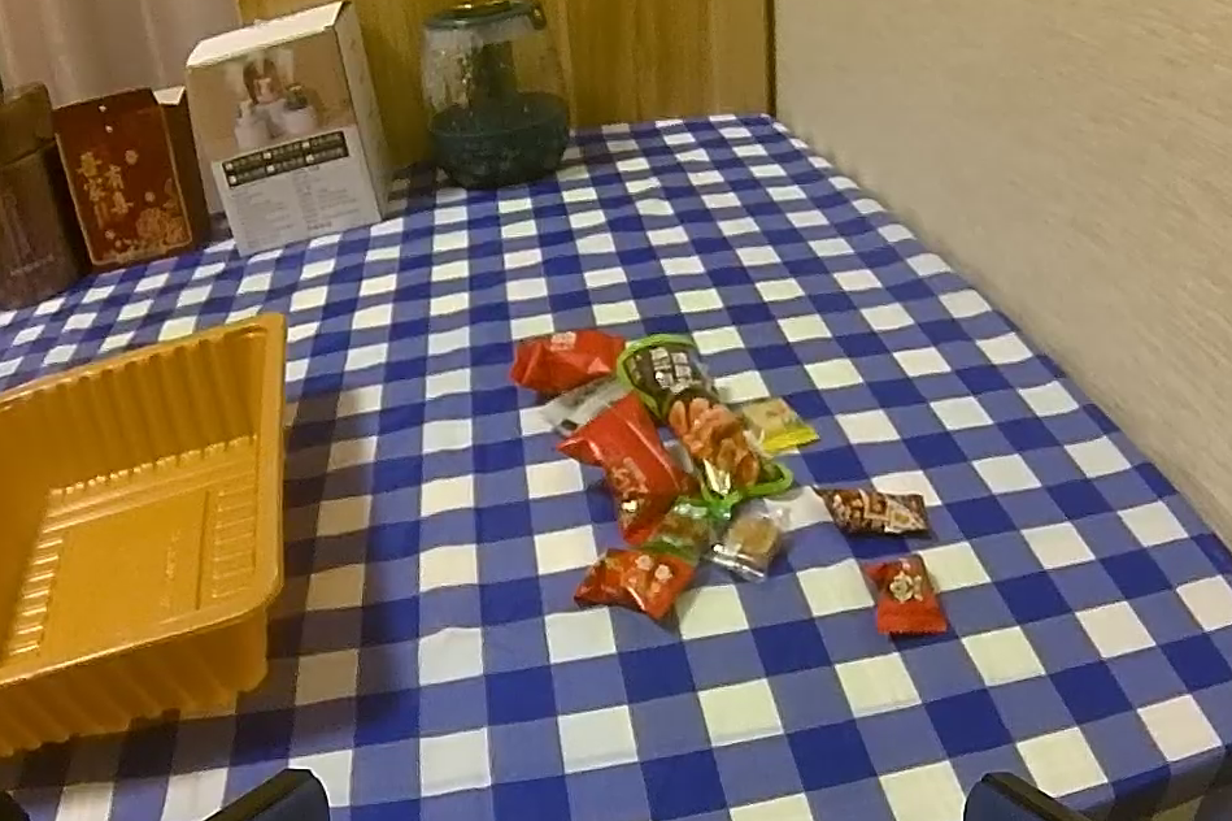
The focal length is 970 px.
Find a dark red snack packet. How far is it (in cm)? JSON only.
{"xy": [566, 360], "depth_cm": 53.7}
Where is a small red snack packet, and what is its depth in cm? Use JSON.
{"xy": [623, 442], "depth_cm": 45.2}
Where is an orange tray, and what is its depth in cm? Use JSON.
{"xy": [90, 577], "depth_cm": 46.2}
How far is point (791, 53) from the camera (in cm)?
85.0
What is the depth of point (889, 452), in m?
0.48
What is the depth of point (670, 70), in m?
0.89
